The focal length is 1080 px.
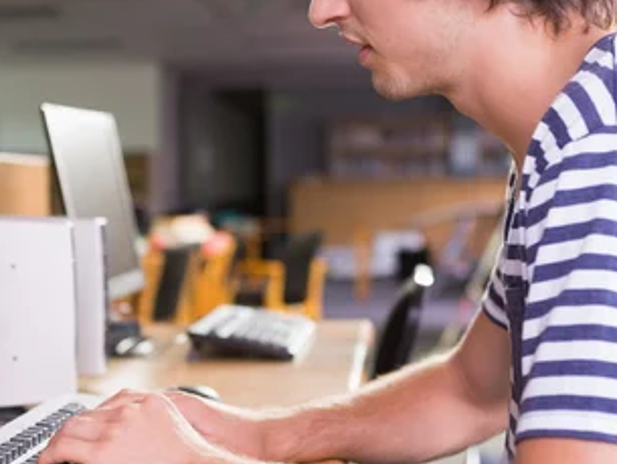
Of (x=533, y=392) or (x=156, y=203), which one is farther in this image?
(x=156, y=203)

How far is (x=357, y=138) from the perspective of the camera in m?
15.1

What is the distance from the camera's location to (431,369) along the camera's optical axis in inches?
55.6

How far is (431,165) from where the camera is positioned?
48.8 ft

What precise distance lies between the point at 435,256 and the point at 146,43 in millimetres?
4199

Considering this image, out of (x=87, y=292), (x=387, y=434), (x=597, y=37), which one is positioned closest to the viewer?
(x=597, y=37)

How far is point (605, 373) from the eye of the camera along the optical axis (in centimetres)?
77

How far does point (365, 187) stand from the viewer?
46.0 feet

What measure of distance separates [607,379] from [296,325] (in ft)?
5.26

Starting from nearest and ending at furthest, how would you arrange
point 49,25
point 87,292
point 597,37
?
point 597,37
point 87,292
point 49,25

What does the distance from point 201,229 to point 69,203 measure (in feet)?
14.3

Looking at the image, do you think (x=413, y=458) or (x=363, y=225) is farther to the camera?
(x=363, y=225)

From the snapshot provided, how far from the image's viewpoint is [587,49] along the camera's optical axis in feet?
3.46

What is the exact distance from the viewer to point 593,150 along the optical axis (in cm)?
82

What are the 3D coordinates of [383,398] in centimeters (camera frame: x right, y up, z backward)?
(9, -21, -137)

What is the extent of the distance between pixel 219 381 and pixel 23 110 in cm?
1155

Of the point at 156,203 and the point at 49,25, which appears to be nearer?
the point at 49,25

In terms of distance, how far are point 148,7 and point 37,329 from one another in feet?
25.4

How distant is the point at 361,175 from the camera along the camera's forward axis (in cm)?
1496

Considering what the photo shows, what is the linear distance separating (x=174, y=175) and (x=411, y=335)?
12184mm

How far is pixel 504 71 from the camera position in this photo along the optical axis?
42.2 inches

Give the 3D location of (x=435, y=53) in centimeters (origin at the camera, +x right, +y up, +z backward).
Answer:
(13, 18, -110)

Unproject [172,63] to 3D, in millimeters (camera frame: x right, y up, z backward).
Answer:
(-1650, 2044, -13018)
